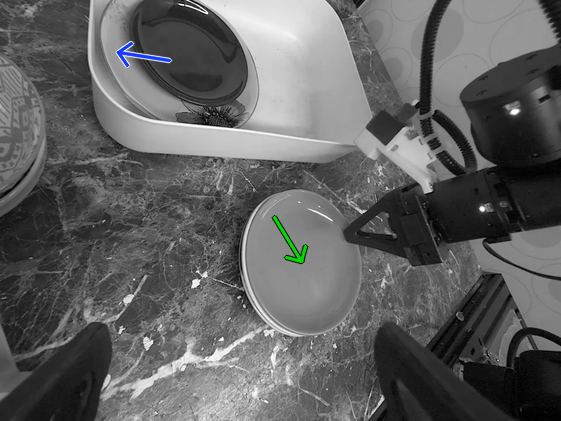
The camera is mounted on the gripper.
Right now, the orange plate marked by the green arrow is 25.1 cm from the gripper tips.
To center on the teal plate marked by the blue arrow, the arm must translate left.
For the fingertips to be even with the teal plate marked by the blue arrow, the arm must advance 25.4 cm.
